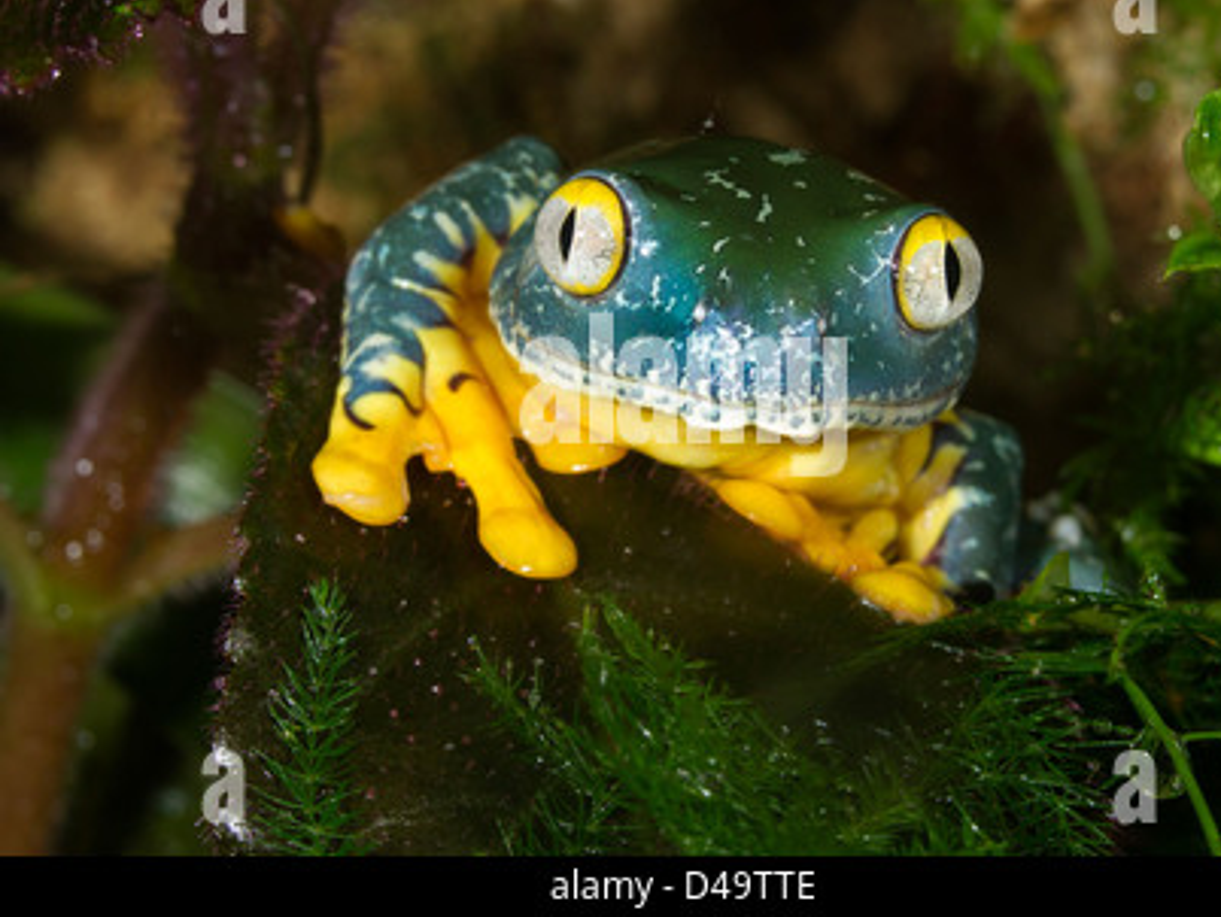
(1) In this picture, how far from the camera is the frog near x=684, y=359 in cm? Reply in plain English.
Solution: Roughly 8.5 centimeters from the viewpoint.
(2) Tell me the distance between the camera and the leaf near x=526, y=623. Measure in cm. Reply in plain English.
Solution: Looks like 8.4 centimeters.
